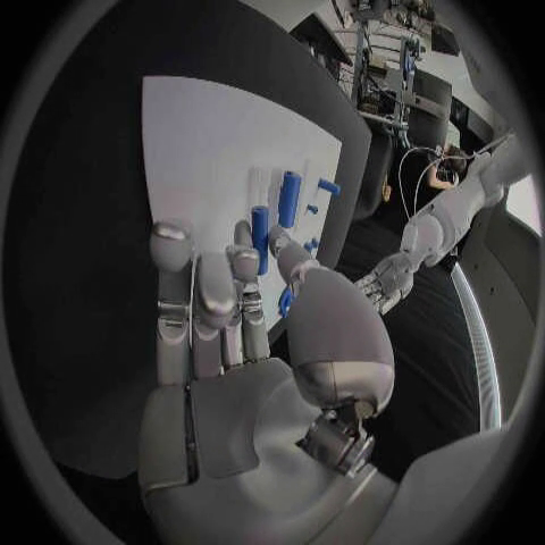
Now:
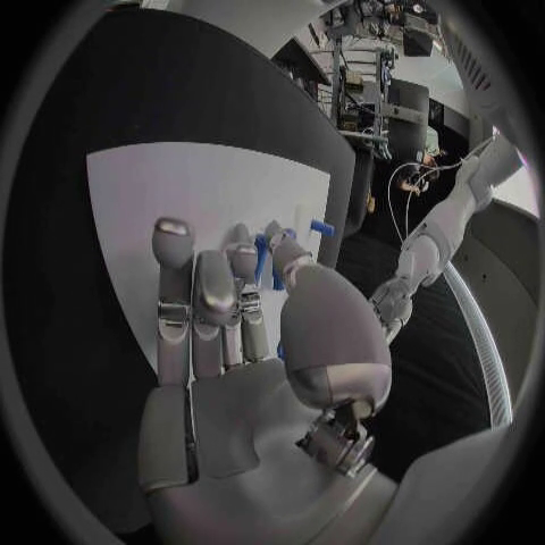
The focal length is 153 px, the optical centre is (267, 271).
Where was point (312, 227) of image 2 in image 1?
[321, 185]
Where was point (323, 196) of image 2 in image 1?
[333, 161]
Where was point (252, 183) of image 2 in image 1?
[267, 126]
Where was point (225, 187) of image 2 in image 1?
[244, 124]
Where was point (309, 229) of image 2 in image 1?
[317, 186]
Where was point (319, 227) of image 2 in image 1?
[328, 187]
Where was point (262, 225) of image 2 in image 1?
[273, 165]
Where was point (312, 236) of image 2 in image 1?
[320, 193]
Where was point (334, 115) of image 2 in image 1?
[354, 94]
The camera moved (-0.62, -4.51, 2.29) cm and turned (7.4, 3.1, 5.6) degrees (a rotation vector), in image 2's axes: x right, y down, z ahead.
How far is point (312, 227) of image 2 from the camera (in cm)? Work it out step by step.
Match in image 1: (321, 185)
Lens distortion: too large to triangulate
Estimated depth ≈ 27.6 cm
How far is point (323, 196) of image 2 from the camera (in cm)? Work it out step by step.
Match in image 1: (333, 161)
Lens distortion: too large to triangulate
Estimated depth ≈ 31.1 cm
